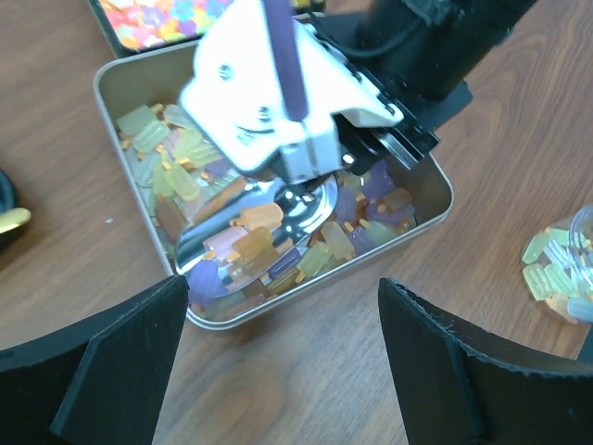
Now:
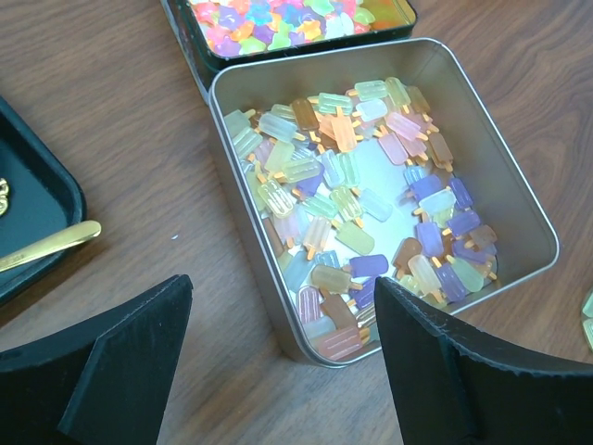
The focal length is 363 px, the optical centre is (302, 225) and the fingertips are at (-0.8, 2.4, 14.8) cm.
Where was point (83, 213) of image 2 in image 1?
[15, 204]
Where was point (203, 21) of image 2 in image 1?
[129, 23]
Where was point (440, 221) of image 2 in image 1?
[354, 187]
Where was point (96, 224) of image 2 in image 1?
[25, 211]
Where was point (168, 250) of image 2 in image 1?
[103, 233]
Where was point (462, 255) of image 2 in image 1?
[376, 218]
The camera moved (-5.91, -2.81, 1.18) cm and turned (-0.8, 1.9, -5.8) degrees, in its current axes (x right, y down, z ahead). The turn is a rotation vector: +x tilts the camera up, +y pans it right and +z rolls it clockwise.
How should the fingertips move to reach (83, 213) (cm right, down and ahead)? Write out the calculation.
Same point in image 1: (15, 204)
Lens distortion: small
With the camera's turn undone = (15, 204) rotated by (0.8, -1.9, 5.8) degrees = (-2, 168)
Parallax in x = -2 - 83 = -85 px
Pixels from centre = -2 - 302 = -304 px
Depth = (focal length * move right - pixels from centre * move ahead) / parallax = (363 * (-5.91) - (-304) * 1.18) / (-85) = (-2145.33 - (-358.72)) / (-85) = -1786.61 / (-85) = 21.0 cm
Right of the camera: about -12.8 cm
Down from the camera: about -0.7 cm
Offset = (right, down, depth) - fingertips = (-12.8, -0.7, 21.0) - (-0.8, 2.4, 14.8) = (-12.0, -3.1, 6.2) cm
Would closing now pinch that exact spot? no
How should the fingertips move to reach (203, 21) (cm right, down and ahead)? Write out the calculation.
Same point in image 1: (129, 23)
Lens distortion: small
With the camera's turn undone = (129, 23) rotated by (0.8, -1.9, 5.8) degrees = (135, -4)
Parallax in x = 135 - 203 = -68 px
Pixels from centre = 135 - 302 = -167 px
Depth = (focal length * move right - pixels from centre * move ahead) / parallax = (363 * (-5.91) - (-167) * 1.18) / (-68) = (-2145.33 - (-197.06)) / (-68) = -1948.27 / (-68) = 28.7 cm
Right of the camera: about -8.0 cm
Down from the camera: about -16.3 cm
Offset = (right, down, depth) - fingertips = (-8.0, -16.3, 28.7) - (-0.8, 2.4, 14.8) = (-7.2, -18.7, 13.9) cm
Would closing now pinch that exact spot? no
